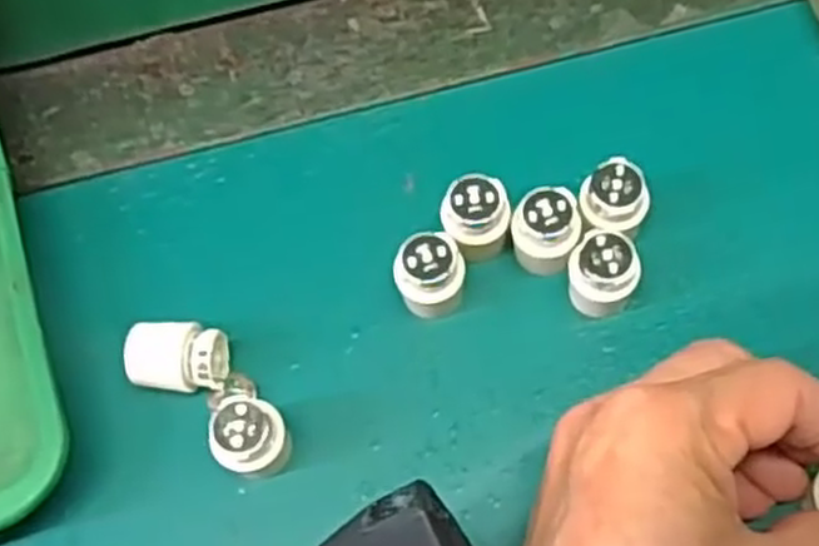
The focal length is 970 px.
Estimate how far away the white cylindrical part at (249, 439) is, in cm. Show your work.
Opposite edges: (246, 393), (246, 477)
Real size ≈ 2.5 cm
Apparent size = 477 − 393 = 84 px
Distance from the camera = focal length × real size ÷ apparent size = 970 × 2.5 ÷ 84 = 28.9 cm
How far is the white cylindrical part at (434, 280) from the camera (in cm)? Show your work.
Opposite edges: (429, 231), (429, 318)
Real size ≈ 2.7 cm
Apparent size = 318 − 231 = 87 px
Distance from the camera = focal length × real size ÷ apparent size = 970 × 2.7 ÷ 87 = 30.1 cm
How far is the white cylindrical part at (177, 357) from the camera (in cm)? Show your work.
Opposite edges: (122, 357), (231, 358)
Real size ≈ 3.4 cm
Apparent size = √((231 − 122)² + (358 − 357)²) = 109 px
Distance from the camera = focal length × real size ÷ apparent size = 970 × 3.4 ÷ 109 = 30.3 cm
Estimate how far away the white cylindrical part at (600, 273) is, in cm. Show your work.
Opposite edges: (597, 229), (597, 318)
Real size ≈ 2.8 cm
Apparent size = 318 − 229 = 89 px
Distance from the camera = focal length × real size ÷ apparent size = 970 × 2.8 ÷ 89 = 30.5 cm
